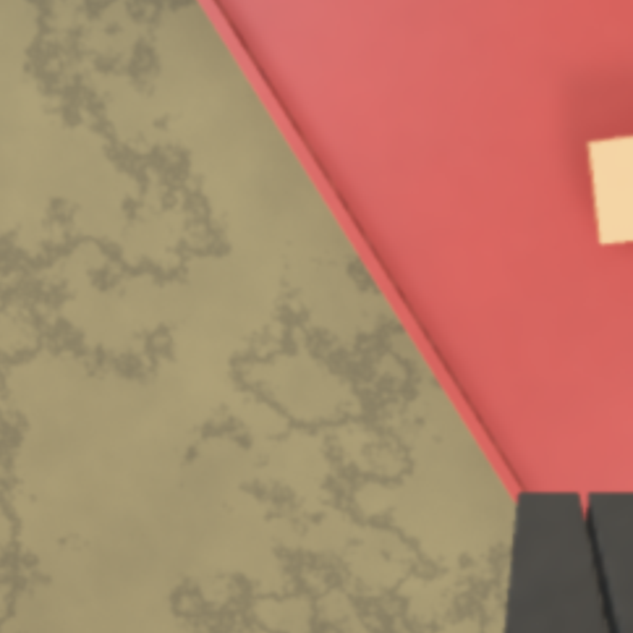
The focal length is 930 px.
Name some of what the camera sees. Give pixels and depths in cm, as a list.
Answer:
- tray [626,6]: 31.6 cm

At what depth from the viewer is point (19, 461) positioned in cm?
41.4

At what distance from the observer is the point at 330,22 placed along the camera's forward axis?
1.122 feet

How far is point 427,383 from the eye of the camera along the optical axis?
1.201 feet

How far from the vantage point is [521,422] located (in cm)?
35.8

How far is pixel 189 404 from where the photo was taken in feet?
1.283
